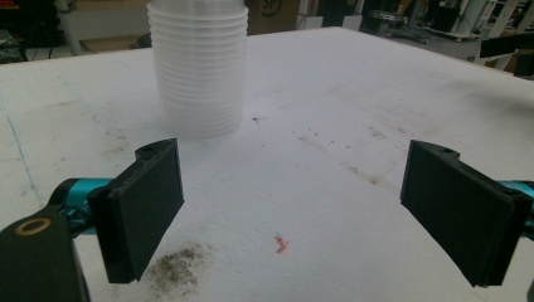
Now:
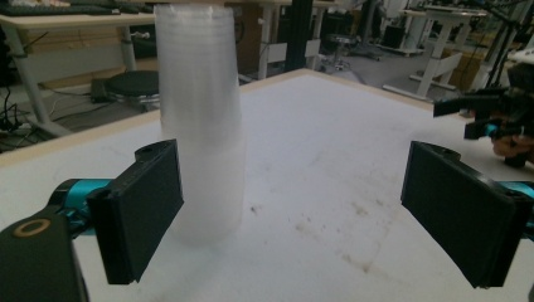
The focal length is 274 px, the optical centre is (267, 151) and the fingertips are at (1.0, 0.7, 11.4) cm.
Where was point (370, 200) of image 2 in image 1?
[391, 127]
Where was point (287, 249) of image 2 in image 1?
[286, 154]
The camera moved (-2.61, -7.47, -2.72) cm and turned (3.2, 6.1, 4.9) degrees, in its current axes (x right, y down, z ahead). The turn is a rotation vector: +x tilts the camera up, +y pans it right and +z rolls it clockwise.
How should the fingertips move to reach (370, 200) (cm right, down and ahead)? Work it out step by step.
Same point in image 1: (391, 127)
Lens distortion: small
Without the rotation = (391, 127) rotated by (-3.2, -6.1, -4.9) degrees = (355, 134)
Shift in y = 134 − 200 = -66 px
Pixels from centre = 134 − 151 = -17 px
Depth = (focal length × move down − pixels from centre × move ahead) / shift = (274 × (-7.47) − (-17) × (-2.72)) / (-66) = (-2046.78 − 46.24) / (-66) = -2093.02 / (-66) = 31.7 cm
Right of the camera ≈ 12.1 cm
Down from the camera ≈ 5.8 cm
From the fingertips = (right, down, depth) − fingertips = (12.1, 5.8, 31.7) − (1.0, 0.7, 11.4) = (11.1, 5.1, 20.3) cm
Between the fingers? no
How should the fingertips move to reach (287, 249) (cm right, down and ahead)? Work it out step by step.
Same point in image 1: (286, 154)
Lens distortion: small
Without the rotation = (286, 154) rotated by (-3.2, -6.1, -4.9) degrees = (258, 169)
Shift in y = 169 − 249 = -80 px
Pixels from centre = 169 − 151 = 18 px
Depth = (focal length × move down − pixels from centre × move ahead) / shift = (274 × (-7.47) − 18 × (-2.72)) / (-80) = (-2046.78 − (-48.96)) / (-80) = -1997.82 / (-80) = 25.0 cm
Right of the camera = (x − centre x) × depth / focal length = (287 − 267) × 25.0 / 274 = 1.8 cm
Down from the camera = (y − centre y) × depth / focal length = (249 − 151) × 25.0 / 274 = 8.9 cm
From the fingertips = (right, down, depth) − fingertips = (1.8, 8.9, 25.0) − (1.0, 0.7, 11.4) = (0.8, 8.2, 13.6) cm
Between the fingers? no
